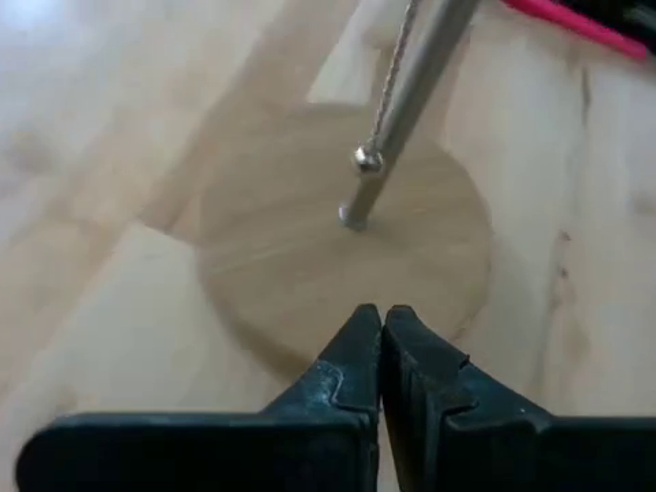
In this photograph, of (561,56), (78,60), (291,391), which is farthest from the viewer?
(561,56)

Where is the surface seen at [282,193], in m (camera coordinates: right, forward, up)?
(-0.021, 0.208, 0.025)

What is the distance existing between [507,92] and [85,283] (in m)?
0.30

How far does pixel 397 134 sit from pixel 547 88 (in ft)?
0.80

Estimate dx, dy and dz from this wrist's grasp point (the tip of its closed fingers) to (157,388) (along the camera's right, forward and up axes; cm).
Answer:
(-8.5, 7.7, -4.0)

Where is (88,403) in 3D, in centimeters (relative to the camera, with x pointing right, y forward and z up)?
(-9.6, 17.9, -6.3)

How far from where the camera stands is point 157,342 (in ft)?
0.64

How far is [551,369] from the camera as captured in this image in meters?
0.22

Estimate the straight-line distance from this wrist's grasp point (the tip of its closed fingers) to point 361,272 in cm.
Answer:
8.7

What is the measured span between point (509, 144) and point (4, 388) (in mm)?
304

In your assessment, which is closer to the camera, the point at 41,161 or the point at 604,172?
the point at 41,161

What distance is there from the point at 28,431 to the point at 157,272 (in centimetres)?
7.8

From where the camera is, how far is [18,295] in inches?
7.62

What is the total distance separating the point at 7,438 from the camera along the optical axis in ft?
0.55

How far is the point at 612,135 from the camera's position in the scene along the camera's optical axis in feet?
1.05

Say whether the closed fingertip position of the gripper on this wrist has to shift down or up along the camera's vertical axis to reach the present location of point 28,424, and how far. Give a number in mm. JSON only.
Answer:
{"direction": "down", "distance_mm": 49}

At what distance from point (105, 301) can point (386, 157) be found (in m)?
0.14

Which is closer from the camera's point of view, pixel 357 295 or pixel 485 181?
pixel 357 295

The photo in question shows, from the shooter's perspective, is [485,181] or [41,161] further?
[485,181]

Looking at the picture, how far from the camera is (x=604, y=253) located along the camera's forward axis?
266 millimetres

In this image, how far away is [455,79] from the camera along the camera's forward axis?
31.6 centimetres

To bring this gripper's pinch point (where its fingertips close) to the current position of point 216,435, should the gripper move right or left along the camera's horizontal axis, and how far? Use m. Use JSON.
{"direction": "left", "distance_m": 0.022}

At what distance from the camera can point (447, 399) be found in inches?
2.40

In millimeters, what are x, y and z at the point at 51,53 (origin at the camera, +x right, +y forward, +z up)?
(-160, 259, 111)

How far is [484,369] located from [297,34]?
24.6 centimetres

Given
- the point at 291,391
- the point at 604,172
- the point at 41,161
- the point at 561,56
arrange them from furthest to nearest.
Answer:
the point at 561,56 → the point at 604,172 → the point at 41,161 → the point at 291,391

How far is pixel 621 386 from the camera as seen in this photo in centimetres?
22.5
